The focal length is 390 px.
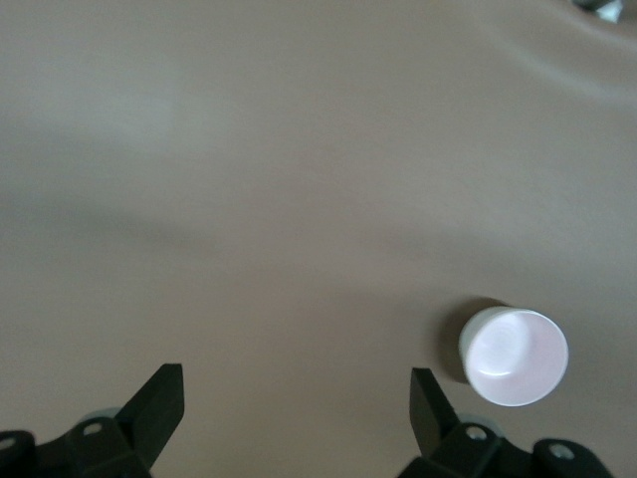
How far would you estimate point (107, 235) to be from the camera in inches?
17.91

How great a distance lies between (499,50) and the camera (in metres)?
0.438

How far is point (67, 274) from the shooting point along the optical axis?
0.461 m

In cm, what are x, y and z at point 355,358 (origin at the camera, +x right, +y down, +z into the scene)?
(4.3, 14.5, 48.6)

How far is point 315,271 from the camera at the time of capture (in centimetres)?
46.9

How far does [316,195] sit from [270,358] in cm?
21.1

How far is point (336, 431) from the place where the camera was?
1.636 ft

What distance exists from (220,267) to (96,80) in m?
0.252

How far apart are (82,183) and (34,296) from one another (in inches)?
5.97

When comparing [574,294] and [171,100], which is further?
[574,294]

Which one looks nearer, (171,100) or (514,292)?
(171,100)

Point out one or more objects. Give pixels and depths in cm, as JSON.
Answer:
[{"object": "pink bowl", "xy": [515, 356], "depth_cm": 47.1}]

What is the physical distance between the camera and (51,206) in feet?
1.470

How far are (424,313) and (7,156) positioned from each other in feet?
1.721

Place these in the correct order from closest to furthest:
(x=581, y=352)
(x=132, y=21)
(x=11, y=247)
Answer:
(x=132, y=21) → (x=11, y=247) → (x=581, y=352)

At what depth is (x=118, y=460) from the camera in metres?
0.086

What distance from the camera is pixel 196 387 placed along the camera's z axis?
485mm

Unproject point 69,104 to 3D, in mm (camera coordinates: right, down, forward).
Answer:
(-286, -158, 432)
